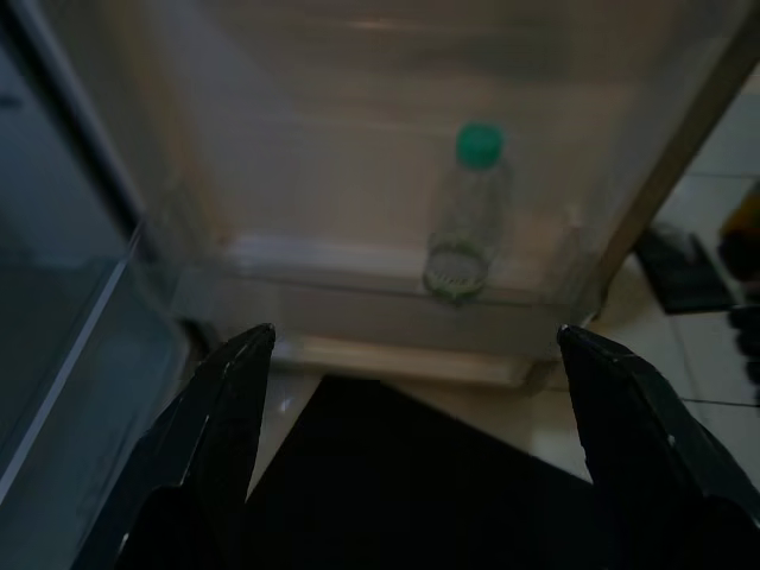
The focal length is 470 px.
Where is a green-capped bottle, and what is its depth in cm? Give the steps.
Location: (464, 215)
Edge pixels: (437, 206), (503, 222)
Apparent span = √((503 − 437)² + (222 − 206)²) = 68 px
Actual span ≈ 5.6 cm
Depth = focal length × actual span ÷ apparent span = 470 × 5.6 ÷ 68 = 38.7 cm
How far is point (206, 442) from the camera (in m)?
0.071
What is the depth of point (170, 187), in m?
0.471
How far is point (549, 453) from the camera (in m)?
0.739
